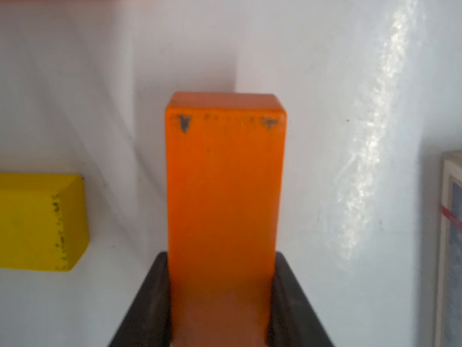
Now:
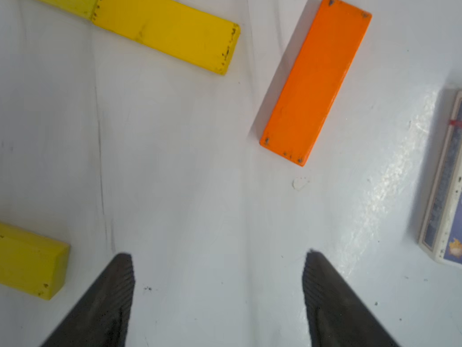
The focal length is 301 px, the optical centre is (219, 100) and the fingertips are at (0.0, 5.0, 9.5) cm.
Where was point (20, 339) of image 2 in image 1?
out of view
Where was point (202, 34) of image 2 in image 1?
[12, 224]
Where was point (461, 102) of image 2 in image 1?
[453, 185]
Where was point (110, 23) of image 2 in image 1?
out of view
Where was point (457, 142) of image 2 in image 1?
[461, 254]
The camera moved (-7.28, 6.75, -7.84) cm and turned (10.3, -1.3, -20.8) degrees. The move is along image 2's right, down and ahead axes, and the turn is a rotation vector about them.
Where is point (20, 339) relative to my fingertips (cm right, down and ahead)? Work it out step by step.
Match in image 1: out of view, so can't triangulate
Estimated depth ≈ 21.2 cm
Right of the camera ≈ -14.1 cm
Down from the camera ≈ 15.8 cm
From the fingertips = (right, down, depth) - fingertips = (-14.1, 15.8, 21.2) - (0.0, 5.0, 9.5) = (-14.1, 10.8, 11.7) cm
Would closing now pinch that exact spot? no
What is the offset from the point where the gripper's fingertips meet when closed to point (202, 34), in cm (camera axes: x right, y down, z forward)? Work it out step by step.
Match in image 1: (12, 224)
Lens distortion: small
With the camera's turn undone = (12, 224) rotated by (-10.3, 1.3, 20.8) degrees = (-34, 200)
Shift in x = -34 - 202 = -236 px
Pixels from centre = -34 - 219 = -253 px
Depth = (focal length × move right - pixels from centre × move ahead) / shift = (301 × (-7.28) - (-253) × (-7.84)) / (-236) = (-2191.28 - 1983.52) / (-236) = -4174.8 / (-236) = 17.7 cm
Right of the camera ≈ -1.0 cm
Down from the camera ≈ -3.7 cm
From the fingertips = (right, down, depth) - fingertips = (-1.0, -3.7, 17.7) - (0.0, 5.0, 9.5) = (-1.0, -8.7, 8.2) cm
Would closing now pinch that exact spot? no
